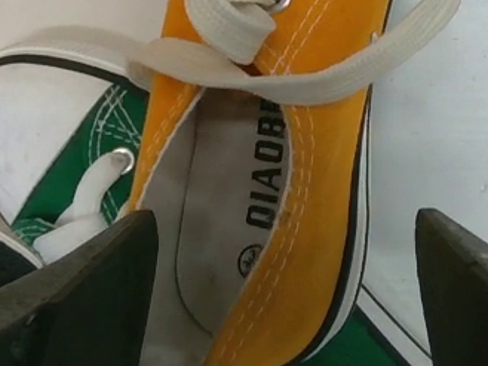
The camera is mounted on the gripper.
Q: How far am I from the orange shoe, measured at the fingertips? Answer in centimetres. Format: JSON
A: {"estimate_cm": 4.5}
